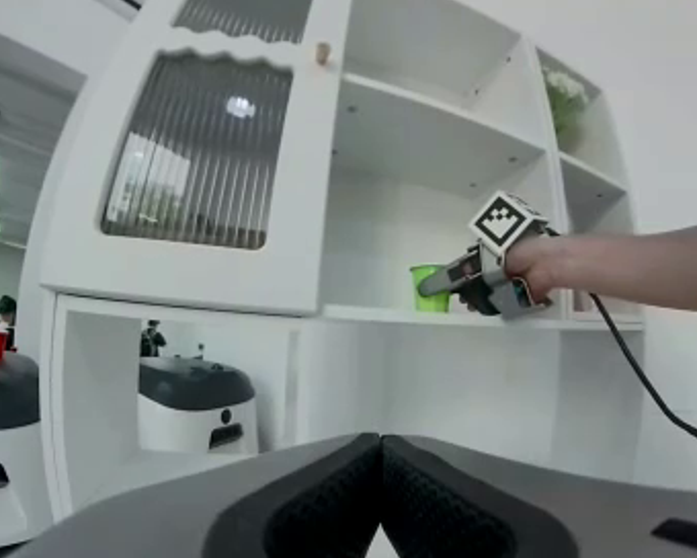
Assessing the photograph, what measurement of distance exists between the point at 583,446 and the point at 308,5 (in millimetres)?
1093

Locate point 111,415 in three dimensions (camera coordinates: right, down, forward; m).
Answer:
(-0.353, 0.199, 0.380)

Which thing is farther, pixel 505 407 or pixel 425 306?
pixel 505 407

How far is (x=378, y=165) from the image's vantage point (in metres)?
0.612

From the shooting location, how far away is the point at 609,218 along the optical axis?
588 millimetres

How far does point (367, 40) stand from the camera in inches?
24.27

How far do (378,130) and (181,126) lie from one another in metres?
0.310

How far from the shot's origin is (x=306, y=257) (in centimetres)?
32.9

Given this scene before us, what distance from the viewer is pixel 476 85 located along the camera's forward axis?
0.701m

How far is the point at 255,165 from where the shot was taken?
33.7cm

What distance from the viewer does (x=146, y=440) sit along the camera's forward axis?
0.916m

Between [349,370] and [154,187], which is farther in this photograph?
[349,370]

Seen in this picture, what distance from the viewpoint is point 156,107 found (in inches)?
12.57

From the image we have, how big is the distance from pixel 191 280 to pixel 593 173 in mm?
731

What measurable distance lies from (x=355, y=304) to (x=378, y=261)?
0.328 ft

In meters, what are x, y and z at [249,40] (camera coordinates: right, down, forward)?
(-0.137, -0.317, 0.347)

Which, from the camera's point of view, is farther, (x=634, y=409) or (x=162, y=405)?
(x=162, y=405)
